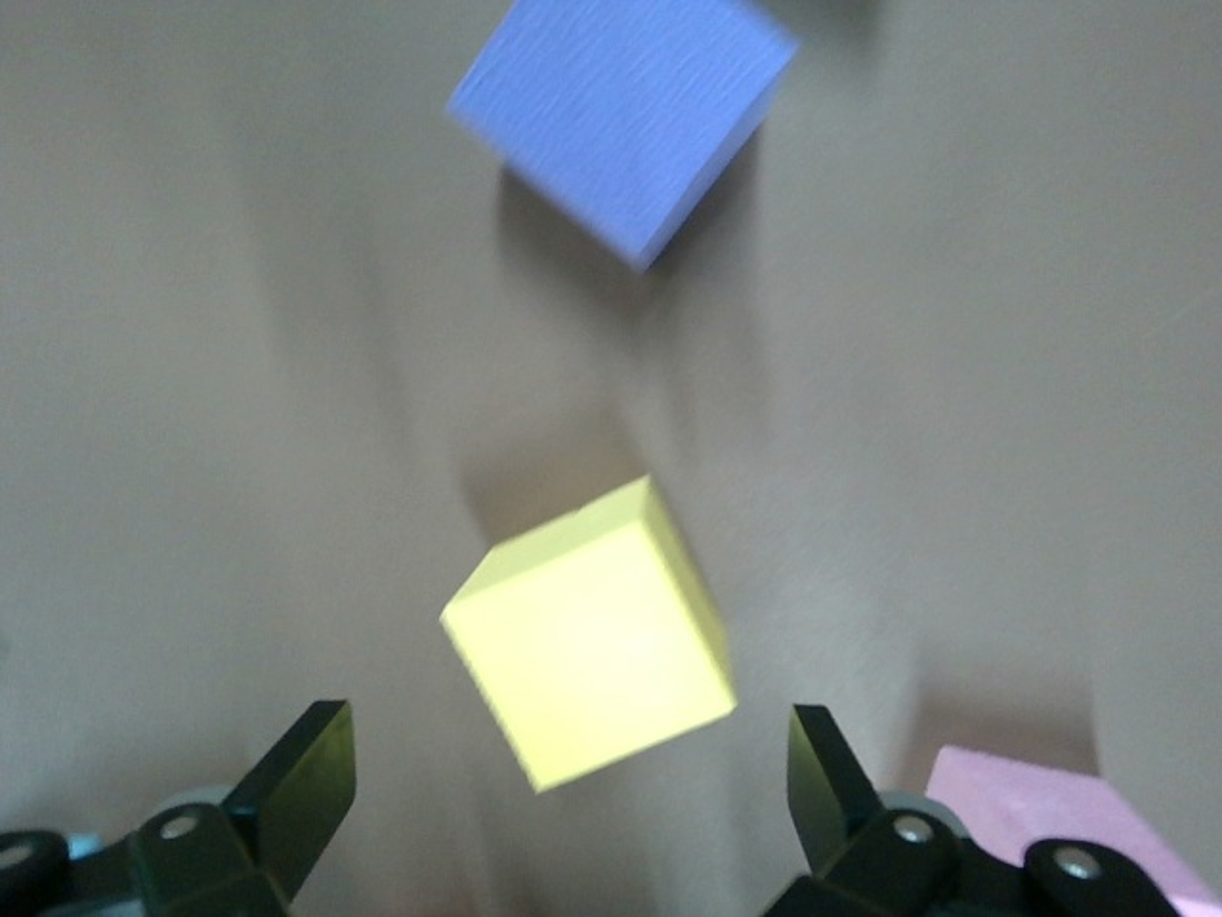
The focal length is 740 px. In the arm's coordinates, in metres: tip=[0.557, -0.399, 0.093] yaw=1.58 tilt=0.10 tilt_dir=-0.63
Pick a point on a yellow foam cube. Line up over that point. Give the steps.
Yellow foam cube: at (587, 631)
Spot straight below the gripper: (588, 665)
Error right in the picture ≈ 0.000 m
Error up in the picture ≈ 0.011 m
Picture right, in the arm's axes = (cos(yaw), sin(yaw)) = (cos(1.58), sin(1.58)) = (-0.009, 1.000)
Picture up, in the arm's axes = (-sin(yaw), cos(yaw)) = (-1.000, -0.009)
Move = error right × picture right + error up × picture up = 0.000 × (-0.009, 1.000) + 0.011 × (-1.000, -0.009) = (-0.011, 0.000) m
New position = tip + move = (0.557, -0.399) + (-0.011, 0.000) = (0.546, -0.399) m
Distance to move = √((-0.011)² + 0.000²) = 0.011 m
Lined up to begin with (within 0.02 m)? 0.011 < 0.02, so yes
